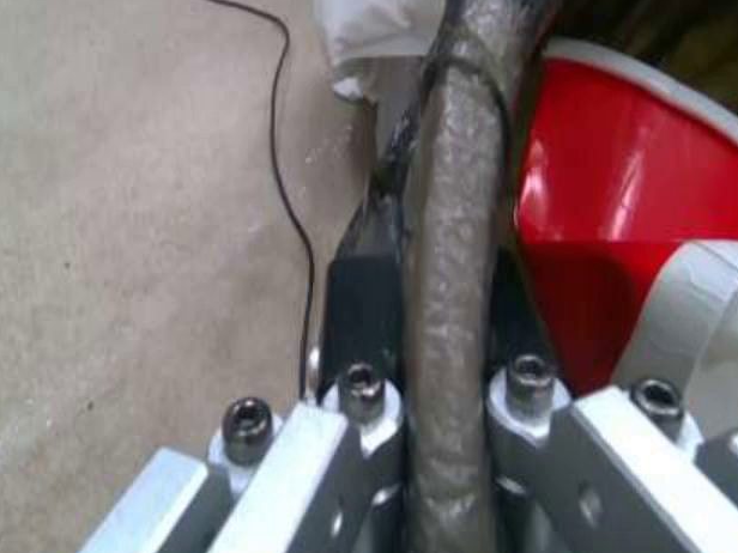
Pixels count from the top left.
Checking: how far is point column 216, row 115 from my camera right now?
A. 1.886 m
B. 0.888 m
B
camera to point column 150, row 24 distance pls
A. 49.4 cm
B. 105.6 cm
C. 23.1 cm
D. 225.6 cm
B
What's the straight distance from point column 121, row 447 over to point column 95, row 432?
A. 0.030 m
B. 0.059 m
A
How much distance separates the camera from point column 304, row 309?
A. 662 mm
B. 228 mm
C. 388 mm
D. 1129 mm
A
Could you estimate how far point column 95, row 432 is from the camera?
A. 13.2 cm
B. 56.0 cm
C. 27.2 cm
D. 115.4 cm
B
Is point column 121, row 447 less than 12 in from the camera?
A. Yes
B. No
B
